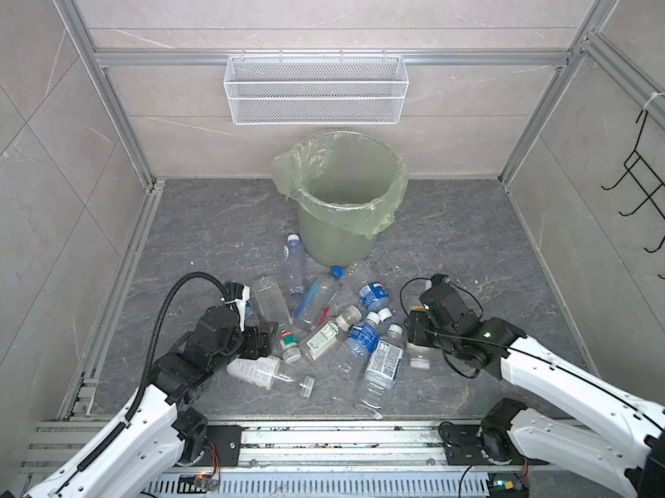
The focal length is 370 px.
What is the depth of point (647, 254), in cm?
73.2
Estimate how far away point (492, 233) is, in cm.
109.9
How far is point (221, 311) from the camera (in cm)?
64.4
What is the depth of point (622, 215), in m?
0.791
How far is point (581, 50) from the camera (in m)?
0.899
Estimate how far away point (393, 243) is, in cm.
107.5
